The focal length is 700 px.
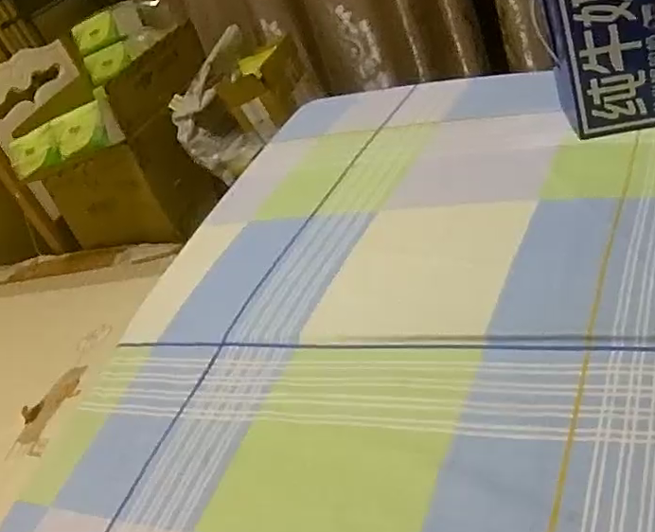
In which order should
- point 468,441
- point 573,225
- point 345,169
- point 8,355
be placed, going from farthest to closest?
point 8,355 → point 345,169 → point 573,225 → point 468,441

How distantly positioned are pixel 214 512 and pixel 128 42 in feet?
4.365

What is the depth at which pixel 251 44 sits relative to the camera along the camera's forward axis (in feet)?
4.723

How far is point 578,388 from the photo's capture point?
398mm

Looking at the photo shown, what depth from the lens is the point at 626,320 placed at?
16.84 inches

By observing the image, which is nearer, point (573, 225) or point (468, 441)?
point (468, 441)

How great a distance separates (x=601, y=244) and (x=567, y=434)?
0.591 feet

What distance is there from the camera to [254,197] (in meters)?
0.756

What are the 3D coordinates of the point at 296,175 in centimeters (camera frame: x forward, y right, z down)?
(76.5, -3.4, -9.8)

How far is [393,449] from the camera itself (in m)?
0.411

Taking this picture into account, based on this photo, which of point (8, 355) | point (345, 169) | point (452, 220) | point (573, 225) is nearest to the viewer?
point (573, 225)

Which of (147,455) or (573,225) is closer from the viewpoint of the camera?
(147,455)

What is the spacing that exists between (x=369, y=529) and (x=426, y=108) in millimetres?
544

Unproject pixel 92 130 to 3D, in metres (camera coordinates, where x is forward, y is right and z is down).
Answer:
(1.260, -0.436, -0.265)

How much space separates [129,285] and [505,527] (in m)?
1.096

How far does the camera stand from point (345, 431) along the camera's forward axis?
0.438 meters

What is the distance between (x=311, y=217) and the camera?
2.225ft

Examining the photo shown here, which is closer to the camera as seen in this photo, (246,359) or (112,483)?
(112,483)

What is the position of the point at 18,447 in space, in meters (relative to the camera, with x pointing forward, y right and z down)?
(1.054, -0.509, 0.265)

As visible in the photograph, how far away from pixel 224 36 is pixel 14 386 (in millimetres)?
780

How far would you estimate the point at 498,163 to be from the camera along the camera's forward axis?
0.641m

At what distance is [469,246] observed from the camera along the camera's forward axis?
0.550 meters

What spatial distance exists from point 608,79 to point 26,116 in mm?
1301
